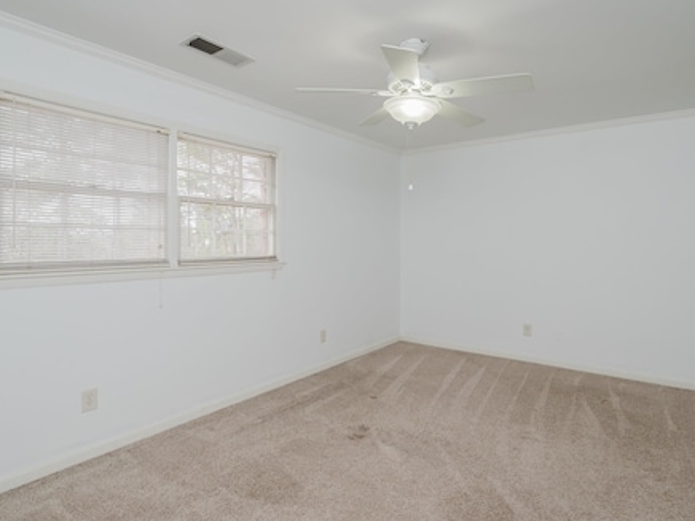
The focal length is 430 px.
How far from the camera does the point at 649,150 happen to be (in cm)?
391

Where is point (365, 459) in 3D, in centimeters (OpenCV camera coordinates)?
(12, 123, 268)

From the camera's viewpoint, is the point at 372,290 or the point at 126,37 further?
the point at 372,290

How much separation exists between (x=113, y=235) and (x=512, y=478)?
9.38 feet

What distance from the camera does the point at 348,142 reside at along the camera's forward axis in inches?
185

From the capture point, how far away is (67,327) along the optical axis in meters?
2.66

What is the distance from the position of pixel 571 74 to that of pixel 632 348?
2740 millimetres

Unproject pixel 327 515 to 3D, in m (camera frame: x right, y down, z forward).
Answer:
(-0.09, 1.26, 2.16)

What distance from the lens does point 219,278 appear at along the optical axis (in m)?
3.47

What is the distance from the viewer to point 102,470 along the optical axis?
8.59 feet

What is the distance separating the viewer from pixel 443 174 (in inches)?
206

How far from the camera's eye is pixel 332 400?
3.65 m

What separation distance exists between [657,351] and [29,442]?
4921mm

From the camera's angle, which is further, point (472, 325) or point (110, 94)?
point (472, 325)

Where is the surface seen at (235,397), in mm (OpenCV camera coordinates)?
(-907, 1118, 3593)

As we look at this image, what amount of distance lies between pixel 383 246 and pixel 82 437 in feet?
11.6

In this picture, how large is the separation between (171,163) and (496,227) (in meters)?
3.45

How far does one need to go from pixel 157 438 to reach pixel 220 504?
0.98 meters

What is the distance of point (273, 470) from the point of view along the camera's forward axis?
257cm

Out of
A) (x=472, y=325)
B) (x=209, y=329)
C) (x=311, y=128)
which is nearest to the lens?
(x=209, y=329)

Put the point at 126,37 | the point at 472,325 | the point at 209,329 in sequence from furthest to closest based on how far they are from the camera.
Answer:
the point at 472,325
the point at 209,329
the point at 126,37

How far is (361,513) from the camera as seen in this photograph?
216cm

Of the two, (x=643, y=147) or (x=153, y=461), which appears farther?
(x=643, y=147)
